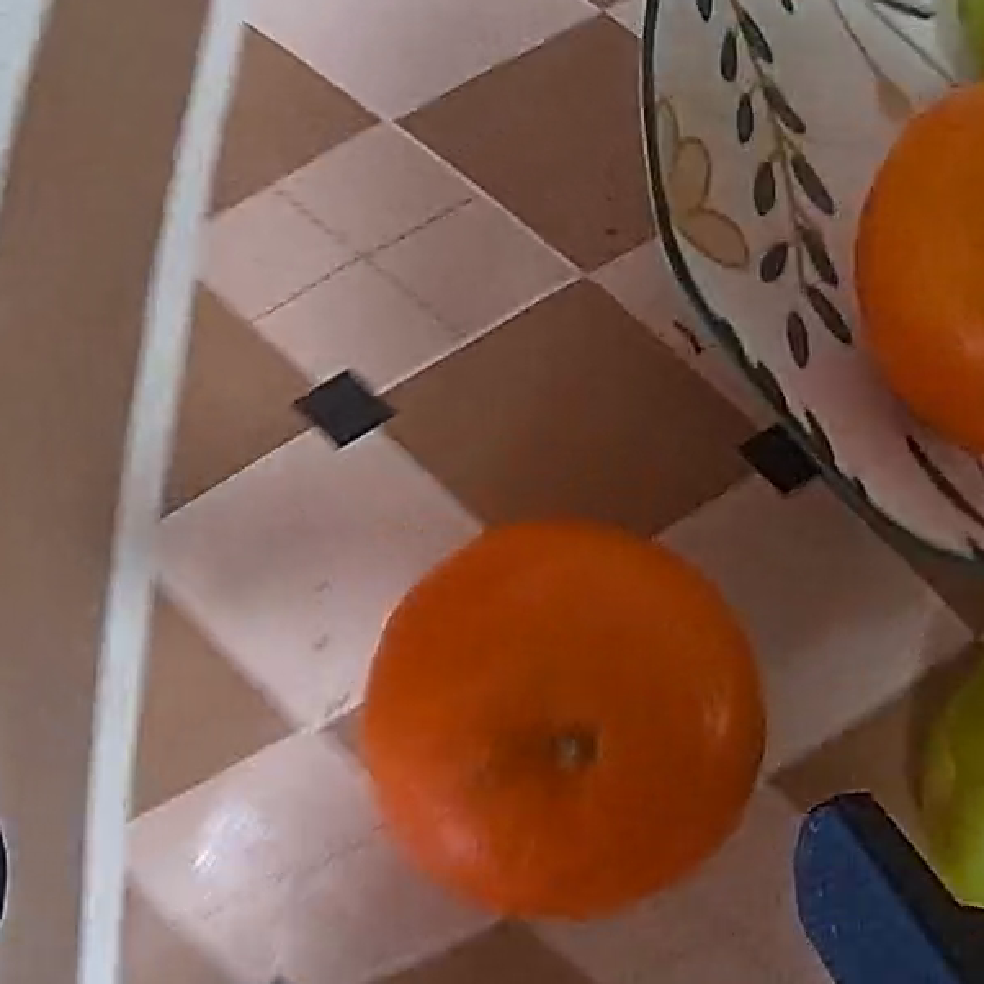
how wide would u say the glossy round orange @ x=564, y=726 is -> 5.9 centimetres
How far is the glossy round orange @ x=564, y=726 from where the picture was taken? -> 13.1 centimetres
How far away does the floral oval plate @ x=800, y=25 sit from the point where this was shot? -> 16.9 centimetres
